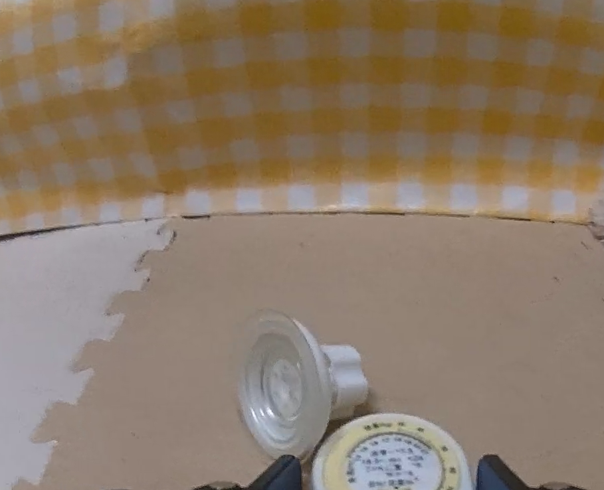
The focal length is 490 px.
The depth offset of pixel (499, 146) relative to pixel (500, 384) is 13.5 centimetres.
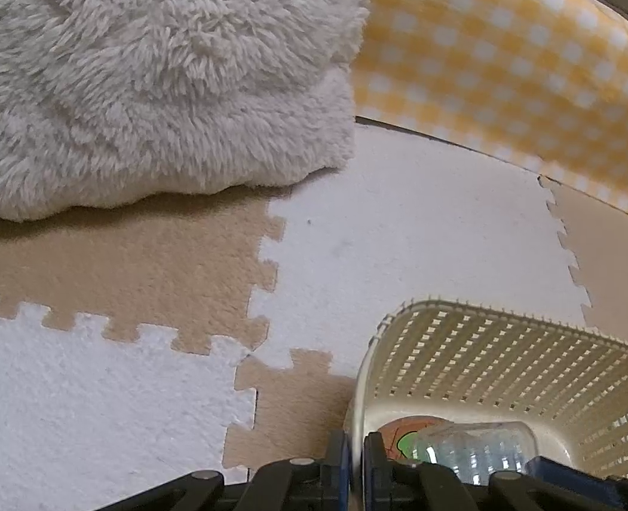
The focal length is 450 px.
The depth offset of pixel (403, 200) relative to pixel (312, 382) is 13.0 centimetres.
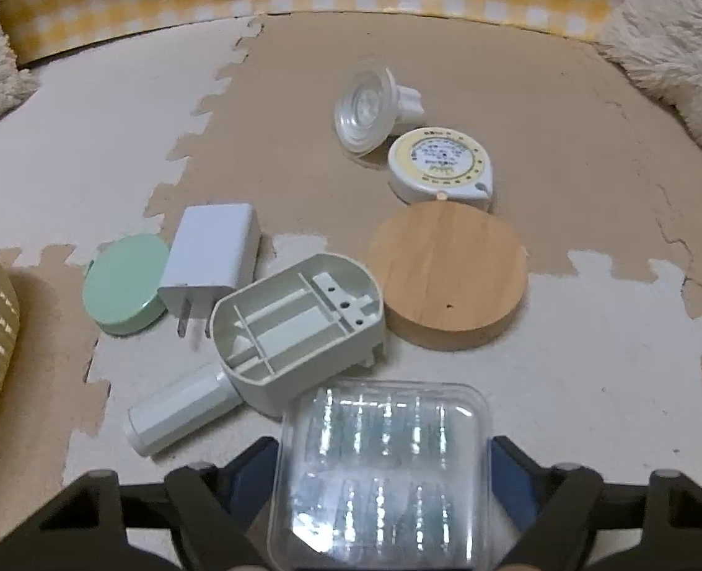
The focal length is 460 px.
The depth offset of pixel (448, 171) relative to pixel (215, 450) is 5.6 centimetres.
